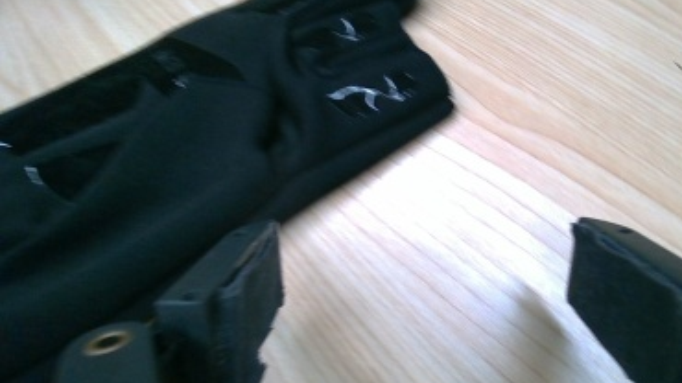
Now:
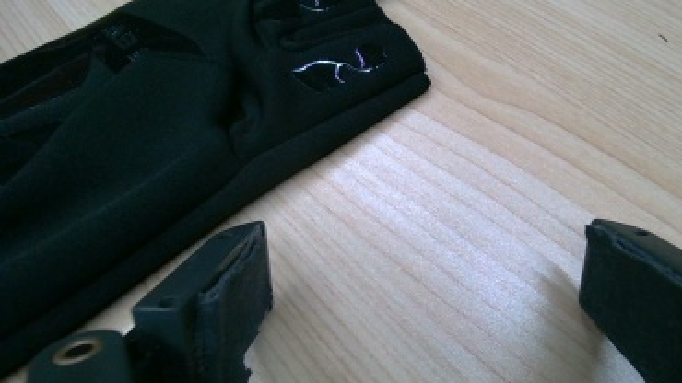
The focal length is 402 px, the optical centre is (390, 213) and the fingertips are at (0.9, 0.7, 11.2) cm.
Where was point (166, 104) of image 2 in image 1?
[212, 127]
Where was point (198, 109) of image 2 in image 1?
[241, 132]
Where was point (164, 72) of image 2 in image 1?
[210, 96]
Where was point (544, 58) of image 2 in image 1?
[565, 85]
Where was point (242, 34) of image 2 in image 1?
[281, 61]
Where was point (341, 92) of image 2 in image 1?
[372, 117]
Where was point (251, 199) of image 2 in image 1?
[288, 216]
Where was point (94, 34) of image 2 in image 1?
[146, 58]
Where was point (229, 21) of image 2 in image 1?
[269, 48]
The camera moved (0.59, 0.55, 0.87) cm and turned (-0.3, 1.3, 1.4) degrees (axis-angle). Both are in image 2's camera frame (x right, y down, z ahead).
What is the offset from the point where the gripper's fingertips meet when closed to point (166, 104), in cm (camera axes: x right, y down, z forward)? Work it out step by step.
Match in image 1: (212, 127)
Lens distortion: small
Corrected for the turn = (212, 127) rotated by (0.3, -1.3, -1.4) degrees = (199, 128)
Shift in x = 199 - 166 = 33 px
Pixels from centre = 199 - 390 = -191 px
Depth = (focal length * move right - pixels from centre * move ahead) / shift = (402 * 0.59 - (-191) * 0.87) / 33 = (237.18 - (-166.17)) / 33 = 403.35 / 33 = 12.2 cm
Right of the camera = (x - centre x) * depth / focal length = (166 - 390) * 12.2 / 402 = -6.8 cm
Down from the camera = (y - centre y) * depth / focal length = (104 - 213) * 12.2 / 402 = -3.3 cm
From the fingertips = (right, down, depth) - fingertips = (-6.8, -3.3, 12.2) - (0.9, 0.7, 11.2) = (-7.7, -4.0, 1.0) cm
Is that point where the fingertips would close? no
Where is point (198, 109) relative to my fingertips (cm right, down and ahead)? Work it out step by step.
Match in image 1: (241, 132)
Lens distortion: small
Corrected for the turn = (241, 132) rotated by (0.3, -1.3, -1.4) degrees = (228, 133)
Shift in x = 228 - 198 = 30 px
Pixels from centre = 228 - 390 = -162 px
Depth = (focal length * move right - pixels from centre * move ahead) / shift = (402 * 0.59 - (-162) * 0.87) / 30 = (237.18 - (-140.94)) / 30 = 378.12 / 30 = 12.6 cm
Right of the camera = (x - centre x) * depth / focal length = (198 - 390) * 12.6 / 402 = -6.0 cm
Down from the camera = (y - centre y) * depth / focal length = (109 - 213) * 12.6 / 402 = -3.3 cm
From the fingertips = (right, down, depth) - fingertips = (-6.0, -3.3, 12.6) - (0.9, 0.7, 11.2) = (-6.9, -4.0, 1.4) cm
Is that point where the fingertips would close? no
